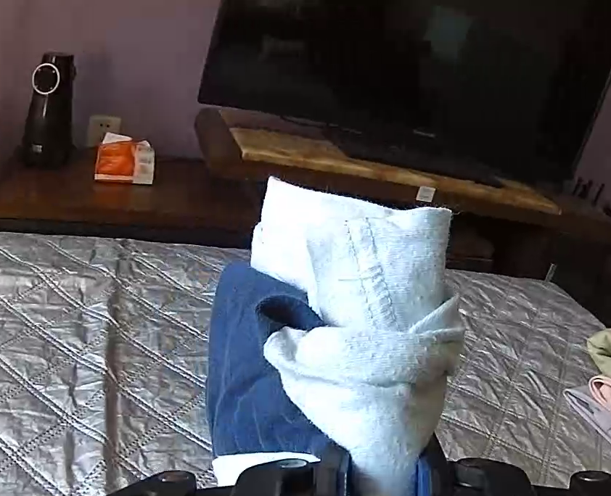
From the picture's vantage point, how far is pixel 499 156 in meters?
1.365

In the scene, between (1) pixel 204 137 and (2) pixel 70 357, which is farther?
(1) pixel 204 137

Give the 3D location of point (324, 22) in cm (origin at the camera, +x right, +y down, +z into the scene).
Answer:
(2.7, -48.5, 109.2)

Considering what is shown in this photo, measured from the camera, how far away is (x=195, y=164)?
1316mm

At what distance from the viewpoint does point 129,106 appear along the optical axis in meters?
1.321

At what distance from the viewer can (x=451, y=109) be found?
1.267m

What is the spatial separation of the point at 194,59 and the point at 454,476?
136.7 cm

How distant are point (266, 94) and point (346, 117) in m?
0.195

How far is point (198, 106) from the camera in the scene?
1.367m

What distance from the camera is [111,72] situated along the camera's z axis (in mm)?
1270

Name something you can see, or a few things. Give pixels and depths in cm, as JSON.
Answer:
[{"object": "dark television", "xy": [414, 17], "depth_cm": 113.1}]

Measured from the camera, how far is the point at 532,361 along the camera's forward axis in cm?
53.8

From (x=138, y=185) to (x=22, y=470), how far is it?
0.891 meters

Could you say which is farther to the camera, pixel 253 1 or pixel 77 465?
pixel 253 1

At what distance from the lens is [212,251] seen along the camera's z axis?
1.956 feet

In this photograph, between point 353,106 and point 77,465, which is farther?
point 353,106

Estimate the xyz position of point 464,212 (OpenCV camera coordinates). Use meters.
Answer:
(0.362, -0.087, 1.211)

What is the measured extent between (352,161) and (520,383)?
722 millimetres
